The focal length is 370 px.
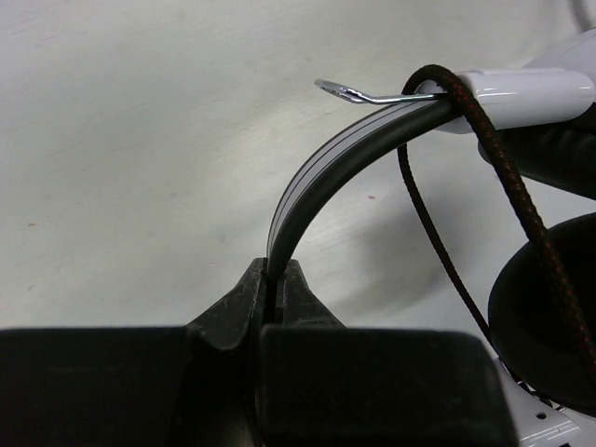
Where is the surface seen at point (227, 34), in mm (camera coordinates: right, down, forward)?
(-44, -134, 253)

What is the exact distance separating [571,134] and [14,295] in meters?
0.316

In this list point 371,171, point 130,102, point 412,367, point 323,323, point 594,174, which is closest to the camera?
point 412,367

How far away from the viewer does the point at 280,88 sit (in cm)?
26.1

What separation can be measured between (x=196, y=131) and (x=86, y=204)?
9.1 cm

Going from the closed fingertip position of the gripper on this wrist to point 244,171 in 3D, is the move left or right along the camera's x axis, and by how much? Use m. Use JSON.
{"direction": "left", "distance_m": 0.028}

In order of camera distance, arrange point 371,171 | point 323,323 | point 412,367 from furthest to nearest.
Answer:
1. point 371,171
2. point 323,323
3. point 412,367

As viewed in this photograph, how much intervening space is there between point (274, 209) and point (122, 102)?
127 millimetres

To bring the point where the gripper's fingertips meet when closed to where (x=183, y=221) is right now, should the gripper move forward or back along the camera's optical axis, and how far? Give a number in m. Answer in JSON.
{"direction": "forward", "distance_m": 0.110}

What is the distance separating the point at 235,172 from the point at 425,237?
15.6 cm

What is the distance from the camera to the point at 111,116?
0.246 meters

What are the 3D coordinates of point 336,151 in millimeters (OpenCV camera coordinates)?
(14, -23, 113)

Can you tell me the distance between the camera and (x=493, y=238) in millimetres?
297

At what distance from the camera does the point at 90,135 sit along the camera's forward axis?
246mm

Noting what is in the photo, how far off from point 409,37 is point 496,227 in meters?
0.165

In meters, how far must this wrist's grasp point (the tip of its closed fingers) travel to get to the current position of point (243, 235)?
0.122

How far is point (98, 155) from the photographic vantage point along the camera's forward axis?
247 millimetres

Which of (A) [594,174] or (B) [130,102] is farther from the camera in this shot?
(B) [130,102]

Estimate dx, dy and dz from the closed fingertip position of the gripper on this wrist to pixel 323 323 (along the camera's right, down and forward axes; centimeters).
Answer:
(1.3, 0.5, -6.7)

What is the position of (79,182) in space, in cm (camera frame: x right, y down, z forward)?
(-14.4, -3.1, 24.7)

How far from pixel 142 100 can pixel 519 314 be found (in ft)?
0.844

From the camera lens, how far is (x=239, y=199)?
0.867 feet

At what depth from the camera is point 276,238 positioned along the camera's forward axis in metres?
0.118

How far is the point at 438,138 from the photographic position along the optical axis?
0.927 feet

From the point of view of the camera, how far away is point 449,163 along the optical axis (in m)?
0.286

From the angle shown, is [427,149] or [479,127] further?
[427,149]

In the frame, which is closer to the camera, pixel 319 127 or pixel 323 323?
pixel 323 323
